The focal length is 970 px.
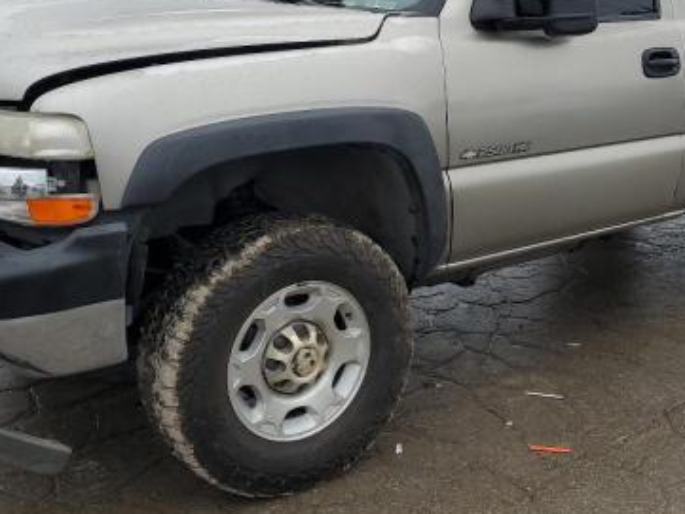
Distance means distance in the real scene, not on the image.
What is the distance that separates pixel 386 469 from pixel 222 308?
2.91 feet

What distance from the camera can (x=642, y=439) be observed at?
3.44 m

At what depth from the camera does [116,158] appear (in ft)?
8.51

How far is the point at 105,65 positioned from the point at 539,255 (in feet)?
6.12

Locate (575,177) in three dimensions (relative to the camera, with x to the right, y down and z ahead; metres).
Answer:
(0.89, -0.30, 3.62)

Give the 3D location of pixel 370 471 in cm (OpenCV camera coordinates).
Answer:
(10, 72, 329)

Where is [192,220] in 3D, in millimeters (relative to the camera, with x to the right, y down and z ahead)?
(-456, -112, 3012)

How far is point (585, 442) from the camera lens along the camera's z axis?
3.43 m

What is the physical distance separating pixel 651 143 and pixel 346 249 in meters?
1.57

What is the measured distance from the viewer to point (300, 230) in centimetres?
296

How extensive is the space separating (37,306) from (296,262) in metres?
0.74

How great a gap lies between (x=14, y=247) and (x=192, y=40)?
0.76 m

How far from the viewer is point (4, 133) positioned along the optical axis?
103 inches

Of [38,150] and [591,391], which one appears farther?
[591,391]

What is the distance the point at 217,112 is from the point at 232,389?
821 millimetres

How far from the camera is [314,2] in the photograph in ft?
11.7

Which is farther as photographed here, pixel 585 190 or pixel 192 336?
pixel 585 190

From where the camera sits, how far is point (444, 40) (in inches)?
127

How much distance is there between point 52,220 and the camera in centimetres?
262

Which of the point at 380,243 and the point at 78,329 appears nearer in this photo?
the point at 78,329

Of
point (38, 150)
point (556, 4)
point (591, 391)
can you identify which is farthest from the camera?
point (591, 391)

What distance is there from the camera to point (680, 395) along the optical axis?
3791 mm

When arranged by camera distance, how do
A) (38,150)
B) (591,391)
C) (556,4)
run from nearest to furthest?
1. (38,150)
2. (556,4)
3. (591,391)
